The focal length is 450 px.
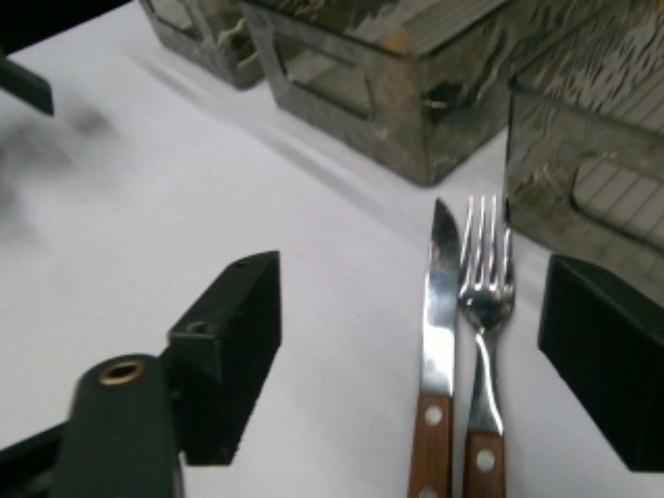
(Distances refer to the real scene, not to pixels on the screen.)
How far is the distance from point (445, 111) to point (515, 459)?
0.505ft

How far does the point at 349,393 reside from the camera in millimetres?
181

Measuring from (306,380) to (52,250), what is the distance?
0.189 metres

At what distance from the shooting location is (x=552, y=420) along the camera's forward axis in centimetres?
15.8

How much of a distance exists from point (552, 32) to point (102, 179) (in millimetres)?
298

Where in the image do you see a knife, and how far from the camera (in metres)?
(436,320), 0.189 metres

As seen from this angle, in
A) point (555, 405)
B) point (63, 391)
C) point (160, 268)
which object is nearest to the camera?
point (555, 405)

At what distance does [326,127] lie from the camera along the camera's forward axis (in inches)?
11.32

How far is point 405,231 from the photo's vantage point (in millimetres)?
229

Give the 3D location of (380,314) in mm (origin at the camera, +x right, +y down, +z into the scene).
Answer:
(22, 29, 201)

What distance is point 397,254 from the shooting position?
0.220 m

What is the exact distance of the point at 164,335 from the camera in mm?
221

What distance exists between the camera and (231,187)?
11.08 inches

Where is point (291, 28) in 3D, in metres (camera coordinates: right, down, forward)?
(-0.021, -0.118, 0.243)

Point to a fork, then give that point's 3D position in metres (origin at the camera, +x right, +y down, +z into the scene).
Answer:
(484, 312), at (0.065, 0.027, 0.187)

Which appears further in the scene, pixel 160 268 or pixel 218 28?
pixel 218 28

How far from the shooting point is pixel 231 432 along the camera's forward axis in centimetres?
7.5

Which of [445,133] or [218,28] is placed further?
[218,28]
